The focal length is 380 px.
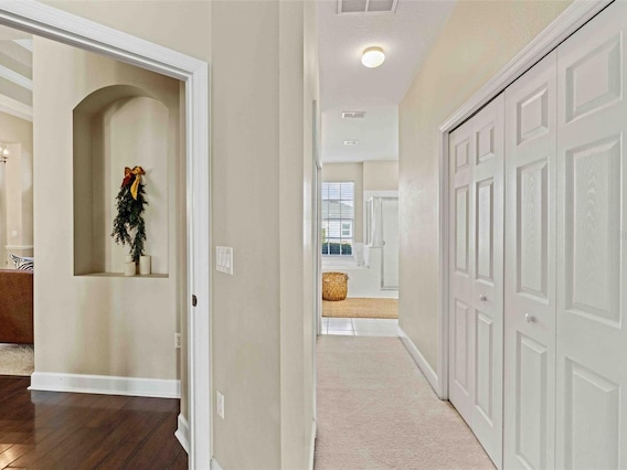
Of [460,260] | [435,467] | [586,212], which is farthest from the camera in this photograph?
[460,260]

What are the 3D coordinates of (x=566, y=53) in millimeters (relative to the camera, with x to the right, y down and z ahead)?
(969, -696, 1462)

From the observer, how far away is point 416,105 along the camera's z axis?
369 cm

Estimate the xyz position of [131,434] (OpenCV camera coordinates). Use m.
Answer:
(-1.12, 1.23, 2.29)

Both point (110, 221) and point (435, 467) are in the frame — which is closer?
point (435, 467)

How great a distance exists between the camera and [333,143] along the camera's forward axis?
653 centimetres

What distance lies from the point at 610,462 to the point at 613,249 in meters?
0.70

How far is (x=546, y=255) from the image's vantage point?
1624 millimetres

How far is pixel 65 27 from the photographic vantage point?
4.64 feet

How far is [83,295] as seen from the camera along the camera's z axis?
2.86 m

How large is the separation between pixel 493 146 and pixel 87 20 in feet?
6.71

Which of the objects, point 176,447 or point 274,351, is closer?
point 274,351

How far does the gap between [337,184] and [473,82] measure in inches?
248

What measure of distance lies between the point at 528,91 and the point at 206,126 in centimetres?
151

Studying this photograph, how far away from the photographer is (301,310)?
1.48 meters

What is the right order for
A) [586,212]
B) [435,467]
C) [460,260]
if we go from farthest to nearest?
[460,260] → [435,467] → [586,212]

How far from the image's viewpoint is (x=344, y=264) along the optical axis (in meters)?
8.07

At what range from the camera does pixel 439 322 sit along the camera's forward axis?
2.88 metres

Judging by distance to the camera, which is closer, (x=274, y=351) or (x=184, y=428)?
(x=274, y=351)

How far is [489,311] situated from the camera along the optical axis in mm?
2170

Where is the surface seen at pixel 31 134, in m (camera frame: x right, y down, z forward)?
(-4.72, -1.69, 6.16)

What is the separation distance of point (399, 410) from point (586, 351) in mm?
1567

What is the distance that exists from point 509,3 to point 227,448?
8.29 feet
